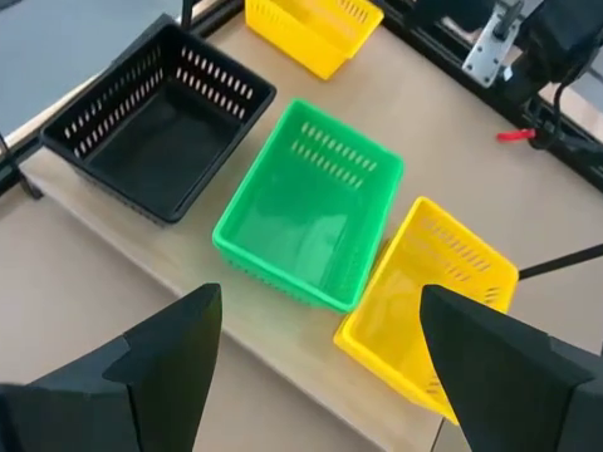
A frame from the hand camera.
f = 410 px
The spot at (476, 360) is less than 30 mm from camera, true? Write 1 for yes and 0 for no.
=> 0
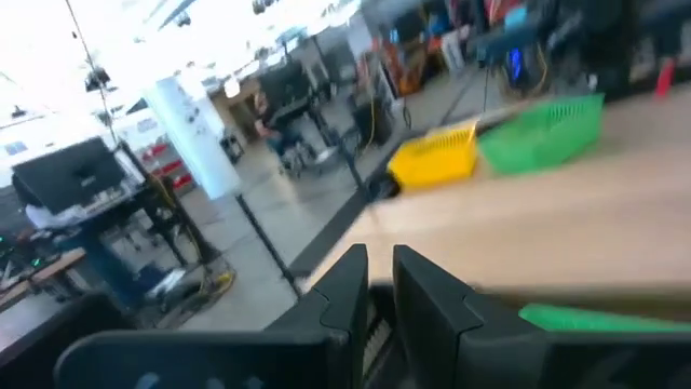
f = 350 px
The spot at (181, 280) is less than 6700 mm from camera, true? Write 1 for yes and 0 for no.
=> 1
